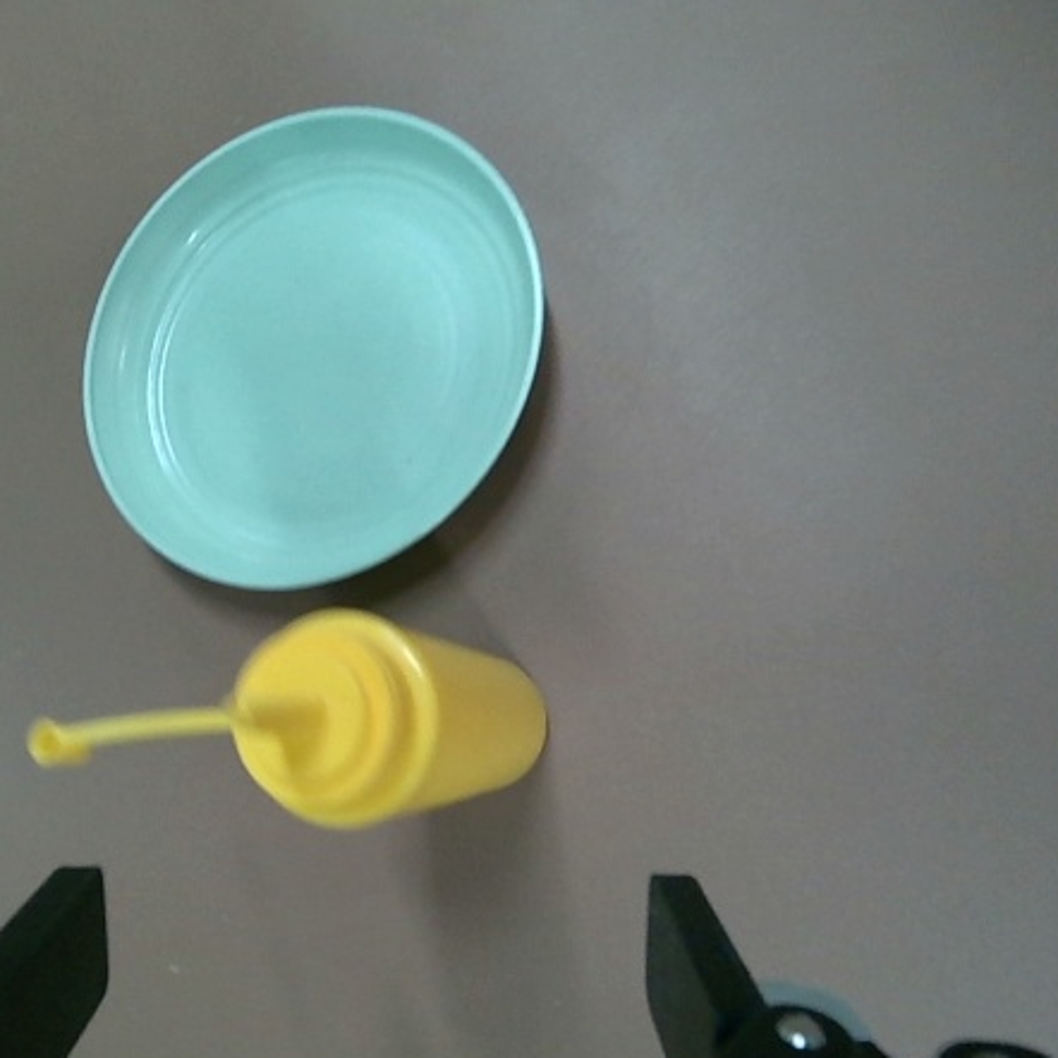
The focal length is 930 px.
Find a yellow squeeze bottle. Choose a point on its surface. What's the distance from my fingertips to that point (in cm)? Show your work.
Where the fingertips would meet: at (385, 894), depth ≈ 16.4 cm
Yellow squeeze bottle: at (393, 721), depth ≈ 19.7 cm
Ahead = object depth - fingertip depth = 19.7 - 16.4 = 3.3 cm
Right of the fingertips ≈ 0.0 cm
Down from the fingertips ≈ -2.5 cm
Straight-line distance = sqrt(ahead^2 + right^2 + down^2) = sqrt(3.3^2 + 0.0^2 + (-2.5)^2) = 4.1 cm
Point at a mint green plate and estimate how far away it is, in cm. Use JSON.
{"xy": [312, 338], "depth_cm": 38.5}
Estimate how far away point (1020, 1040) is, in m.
0.271
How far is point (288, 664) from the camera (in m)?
0.202
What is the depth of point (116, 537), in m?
0.405
